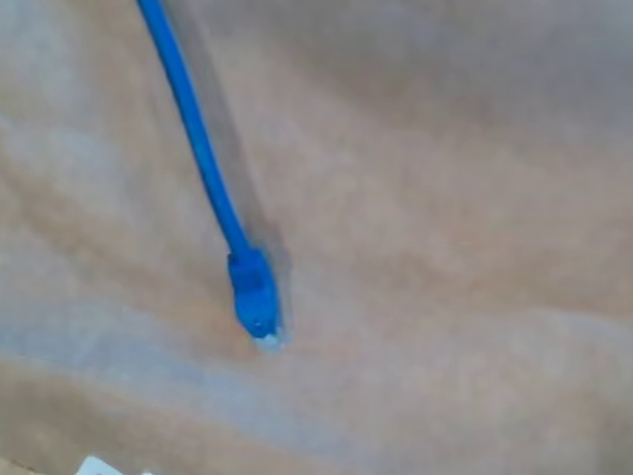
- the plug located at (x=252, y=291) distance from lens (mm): 363
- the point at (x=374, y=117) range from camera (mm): 333
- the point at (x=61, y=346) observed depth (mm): 387
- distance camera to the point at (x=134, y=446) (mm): 410
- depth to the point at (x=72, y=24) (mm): 327
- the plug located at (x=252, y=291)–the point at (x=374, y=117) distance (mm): 72
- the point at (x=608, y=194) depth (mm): 338
